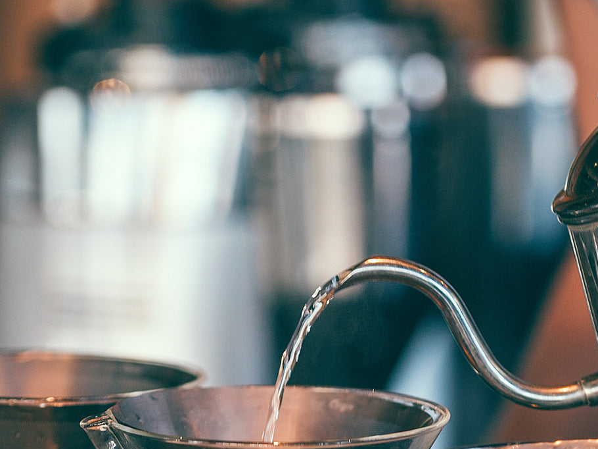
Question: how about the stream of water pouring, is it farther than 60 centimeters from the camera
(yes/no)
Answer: Yes

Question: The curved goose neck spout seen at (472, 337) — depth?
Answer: 88.2 centimeters

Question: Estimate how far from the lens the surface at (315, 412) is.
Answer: 87.8 centimeters

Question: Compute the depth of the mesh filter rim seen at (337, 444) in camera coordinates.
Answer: 77.7 centimeters

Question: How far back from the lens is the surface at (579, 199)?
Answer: 88.1 centimeters

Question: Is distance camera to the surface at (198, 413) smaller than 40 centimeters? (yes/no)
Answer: No

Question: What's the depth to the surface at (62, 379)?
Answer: 99.8 centimeters

